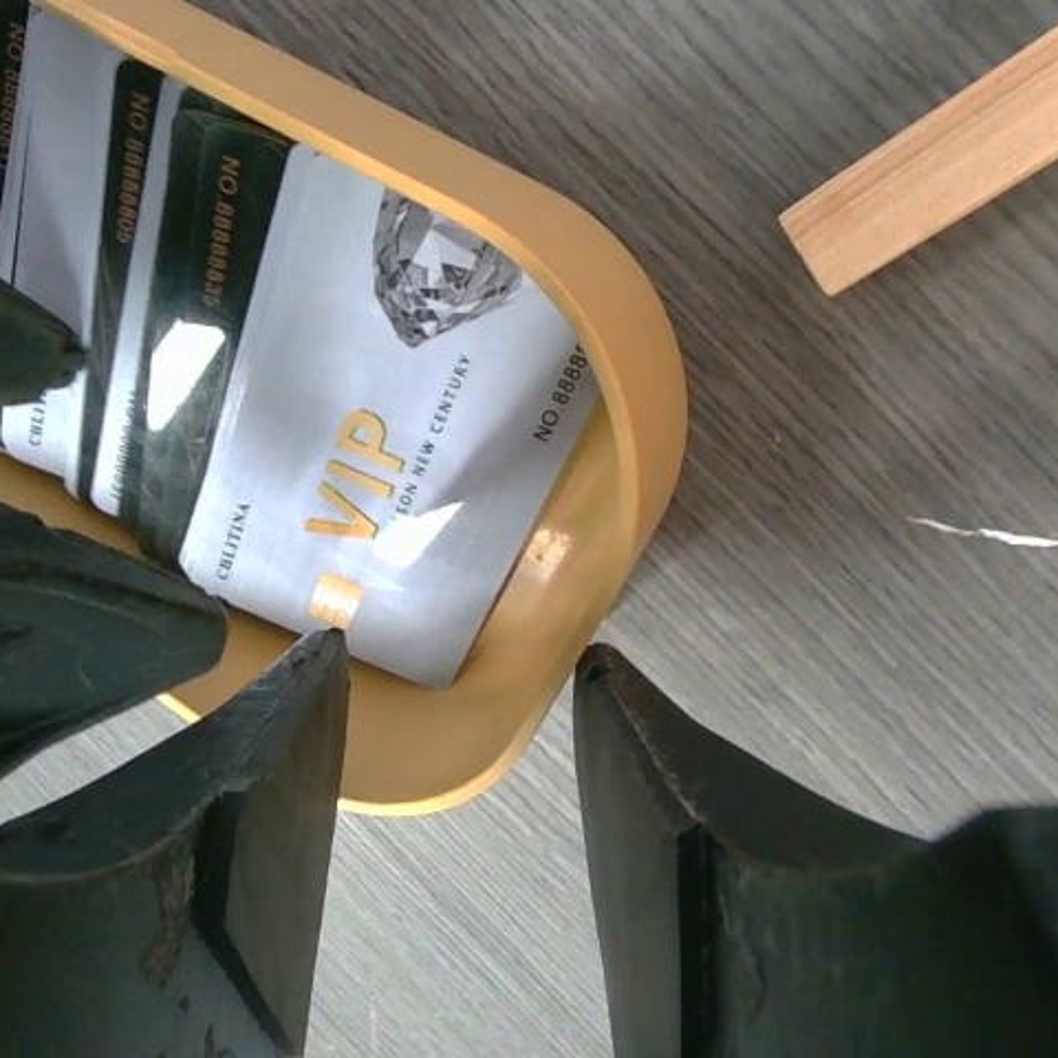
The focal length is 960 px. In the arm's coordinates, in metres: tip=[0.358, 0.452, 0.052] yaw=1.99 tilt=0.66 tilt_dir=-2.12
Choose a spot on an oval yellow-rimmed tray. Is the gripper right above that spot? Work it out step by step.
Oval yellow-rimmed tray: pixel (437, 739)
Going straight down, the gripper lands at: (511, 601)
Offset right in the picture ≈ -0.008 m
Offset up in the picture ≈ -0.022 m
Picture right, in the arm's axes = (cos(yaw), sin(yaw)) = (cos(1.99), sin(1.99)) = (-0.407, 0.913)
Picture up, in the arm's axes = (-sin(yaw), cos(yaw)) = (-0.913, -0.407)
Move = offset right · picture right + offset up · picture up = -0.008 · (-0.407, 0.913) + (-0.022) · (-0.913, -0.407) = (0.023, 0.002) m
New position = tip + move = (0.358, 0.452) + (0.023, 0.002) = (0.381, 0.454) m
Distance to move = √(0.023² + 0.002²) = 0.023 m
Lined up (within 0.02 m)? 0.023 ≥ 0.02, so no
